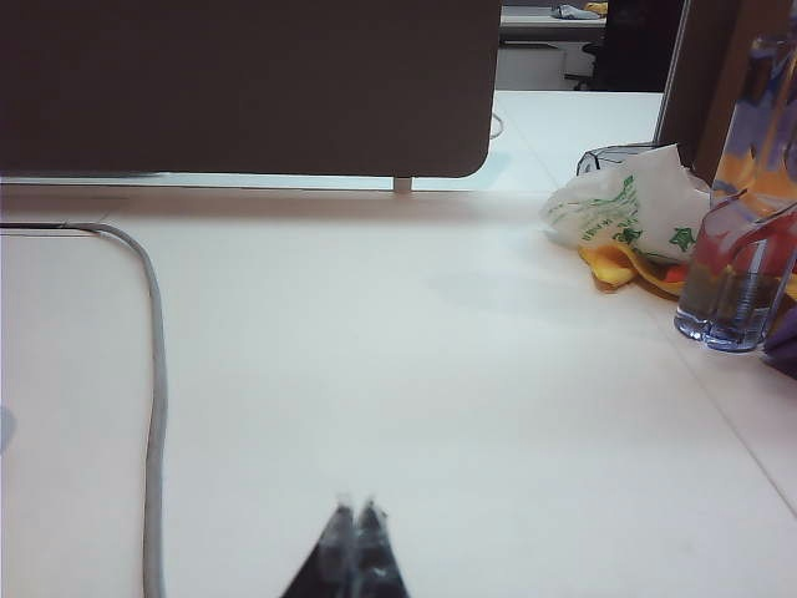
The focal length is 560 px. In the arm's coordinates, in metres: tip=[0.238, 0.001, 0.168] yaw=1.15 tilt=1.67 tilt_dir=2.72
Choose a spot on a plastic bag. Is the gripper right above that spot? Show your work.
Plastic bag: at (629, 206)
Where the gripper would land: below the image
Error right in the image ~ 0.180 m
Error up in the image ~ 0.383 m
Image right, in the arm's axes = (cos(yaw), sin(yaw)) = (cos(1.15), sin(1.15)) = (0.408, 0.913)
Image up, in the arm's axes = (-sin(yaw), cos(yaw)) = (-0.913, 0.408)
Move = error right * image right + error up * image up = 0.180 * (0.408, 0.913) + 0.383 * (-0.913, 0.408) = (-0.276, 0.321) m
Target = tip + move = (0.238, 0.001) + (-0.276, 0.321) = (-0.038, 0.322) m
Distance to move = sqrt((-0.276)**2 + 0.321**2) = 0.423 m
Lined up (within 0.02 m)? 0.423 >= 0.02, so no
